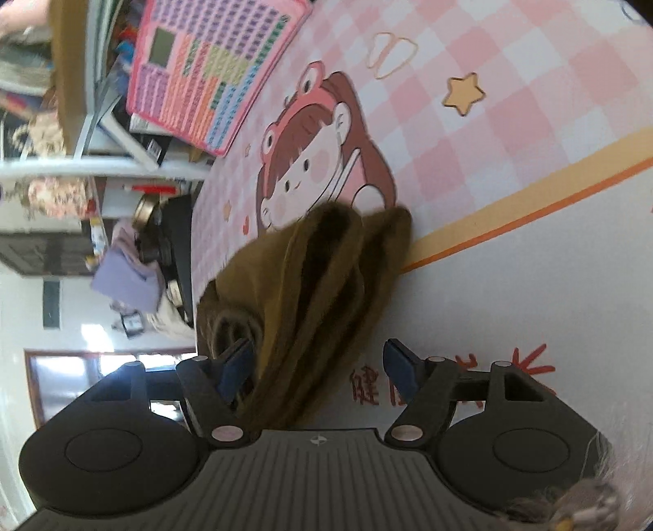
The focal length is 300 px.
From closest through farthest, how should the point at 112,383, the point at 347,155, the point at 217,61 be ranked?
the point at 112,383 → the point at 347,155 → the point at 217,61

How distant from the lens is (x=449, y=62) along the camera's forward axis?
0.131m

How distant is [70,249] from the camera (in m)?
1.730

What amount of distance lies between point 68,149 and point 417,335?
68.5 cm

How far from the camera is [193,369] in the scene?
0.282 ft

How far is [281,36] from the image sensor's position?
288 millimetres

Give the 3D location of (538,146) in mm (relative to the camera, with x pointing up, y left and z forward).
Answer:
(54, -96, 98)

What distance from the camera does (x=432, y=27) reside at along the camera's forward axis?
135mm

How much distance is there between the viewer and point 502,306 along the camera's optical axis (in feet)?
0.386

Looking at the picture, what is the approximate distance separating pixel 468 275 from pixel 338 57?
21.5cm

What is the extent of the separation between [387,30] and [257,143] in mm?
237

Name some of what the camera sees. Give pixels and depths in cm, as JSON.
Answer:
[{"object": "frog hat", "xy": [322, 101], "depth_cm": 24.0}]

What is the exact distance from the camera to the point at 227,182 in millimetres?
478

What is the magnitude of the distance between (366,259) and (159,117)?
1.553 ft

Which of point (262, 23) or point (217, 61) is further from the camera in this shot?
point (217, 61)

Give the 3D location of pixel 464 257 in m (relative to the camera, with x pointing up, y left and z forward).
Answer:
(0.007, -0.071, 0.136)

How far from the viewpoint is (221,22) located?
27.5 cm

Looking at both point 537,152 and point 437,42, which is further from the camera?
point 437,42
